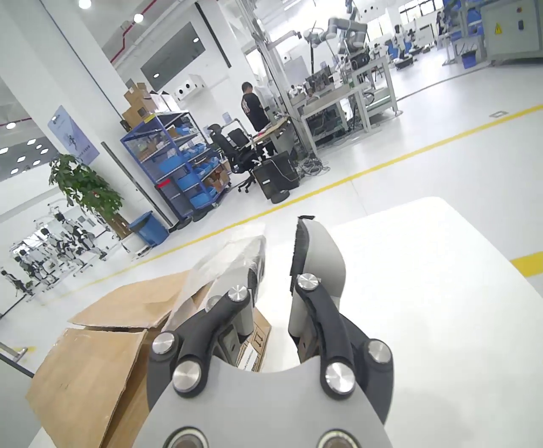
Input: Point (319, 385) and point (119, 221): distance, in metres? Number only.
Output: 4.06
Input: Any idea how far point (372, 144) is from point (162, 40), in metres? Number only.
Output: 5.25
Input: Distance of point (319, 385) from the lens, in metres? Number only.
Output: 0.06
